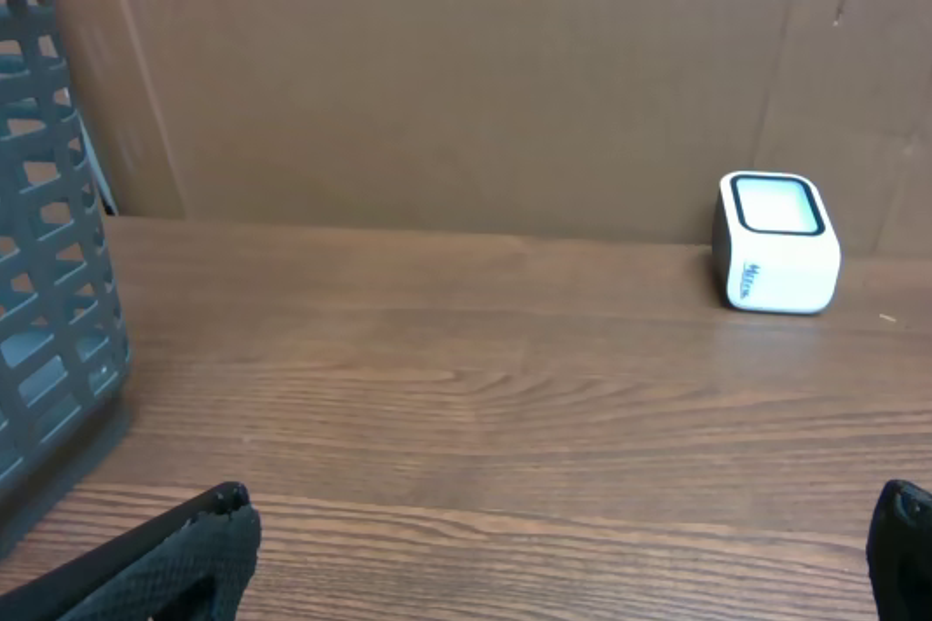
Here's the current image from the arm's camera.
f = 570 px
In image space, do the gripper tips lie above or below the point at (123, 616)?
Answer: Above.
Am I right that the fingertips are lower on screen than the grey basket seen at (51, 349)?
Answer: Yes.
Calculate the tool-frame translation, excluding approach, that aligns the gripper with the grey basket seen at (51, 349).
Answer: Left 23.3 cm, then down 6.3 cm.
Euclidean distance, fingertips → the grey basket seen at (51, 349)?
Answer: 29.3 cm.
